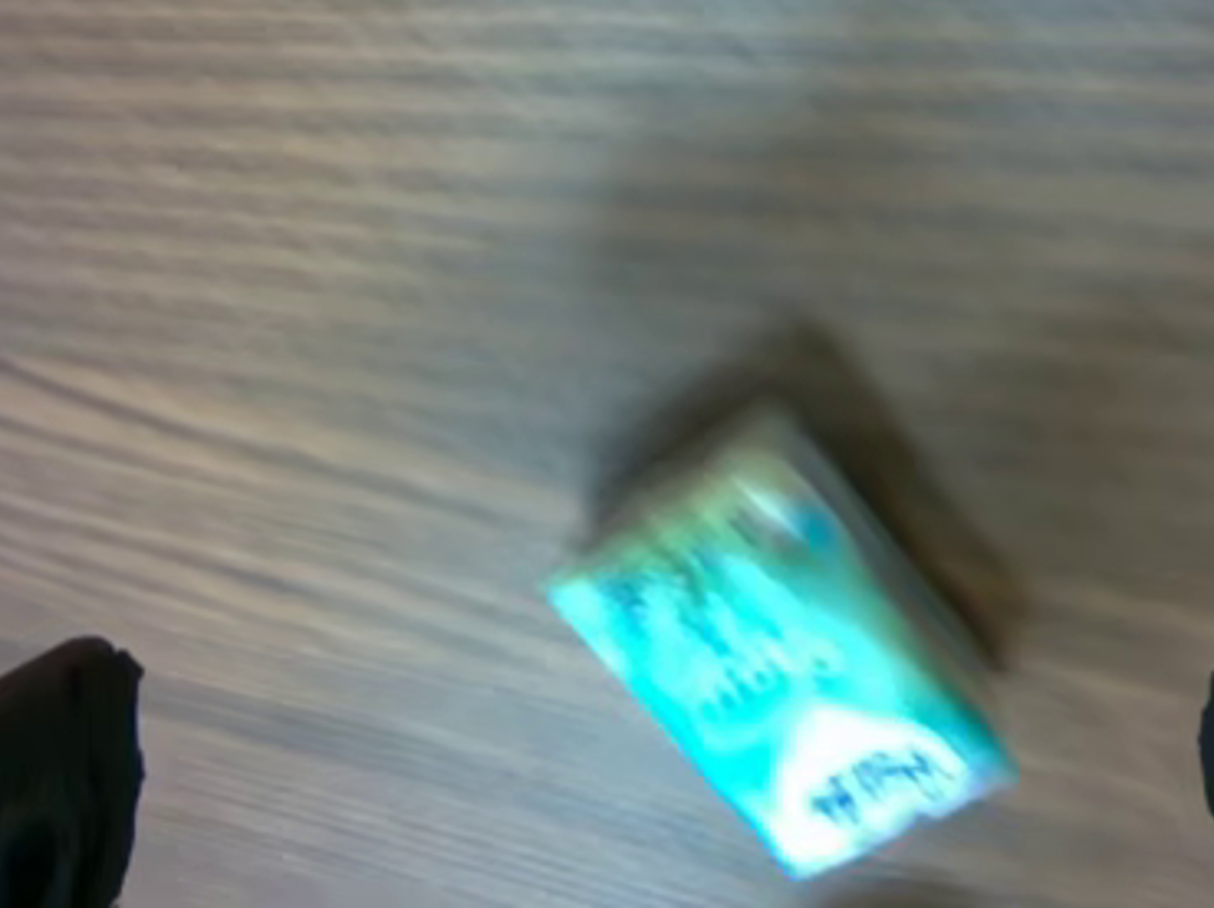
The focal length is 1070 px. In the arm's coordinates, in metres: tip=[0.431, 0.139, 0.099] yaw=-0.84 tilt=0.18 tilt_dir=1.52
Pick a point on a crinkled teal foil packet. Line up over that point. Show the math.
Crinkled teal foil packet: pixel (751, 606)
Going straight down, the gripper lands at: (769, 334)
Gap right in the image ≈ -0.001 m
Gap up in the image ≈ -0.038 m
Image right, in the arm's axes = (cos(yaw), sin(yaw)) = (cos(-0.84), sin(-0.84)) = (0.667, -0.745)
Image up, in the arm's axes = (-sin(yaw), cos(yaw)) = (0.745, 0.667)
Move = gap right × image right + gap up × image up = -0.001 × (0.667, -0.745) + (-0.038) × (0.745, 0.667) = (-0.029, -0.025) m
Goal = tip + move = (0.431, 0.139) + (-0.029, -0.025) = (0.402, 0.114) m
Length of the move = √((-0.029)² + (-0.025)²) = 0.038 m
Already lined up (within 0.02 m)? 0.038 ≥ 0.02, so no
